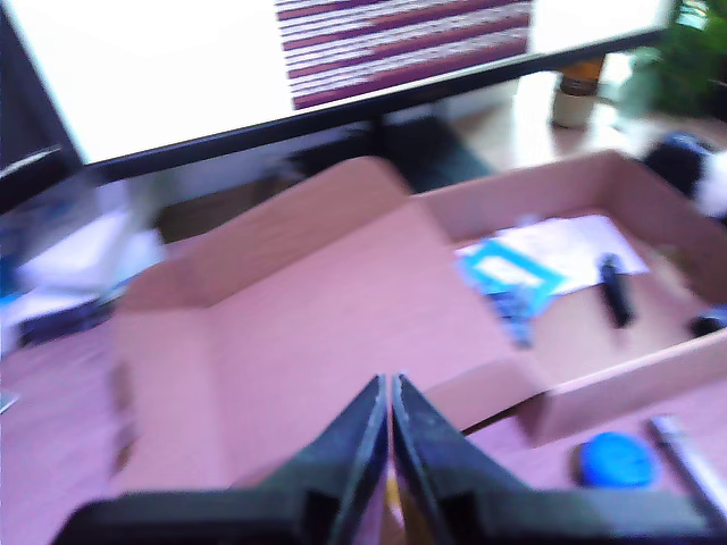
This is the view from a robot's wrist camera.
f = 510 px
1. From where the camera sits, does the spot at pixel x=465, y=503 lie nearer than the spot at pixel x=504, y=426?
yes
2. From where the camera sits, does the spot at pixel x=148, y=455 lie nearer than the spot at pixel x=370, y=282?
yes
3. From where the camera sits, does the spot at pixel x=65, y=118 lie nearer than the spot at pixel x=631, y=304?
yes
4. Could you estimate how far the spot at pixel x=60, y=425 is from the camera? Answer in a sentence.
The spot at pixel x=60, y=425 has a depth from the camera of 35.5 centimetres.
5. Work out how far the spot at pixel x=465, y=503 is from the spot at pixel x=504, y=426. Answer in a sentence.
Measured point to point, the spot at pixel x=465, y=503 and the spot at pixel x=504, y=426 are 30.7 centimetres apart.
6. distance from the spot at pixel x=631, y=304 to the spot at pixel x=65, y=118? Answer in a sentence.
The 3D distance between the spot at pixel x=631, y=304 and the spot at pixel x=65, y=118 comes to 42.9 centimetres.
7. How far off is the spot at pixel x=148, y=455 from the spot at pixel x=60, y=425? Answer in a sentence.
The Euclidean distance from the spot at pixel x=60, y=425 to the spot at pixel x=148, y=455 measures 8.3 centimetres.
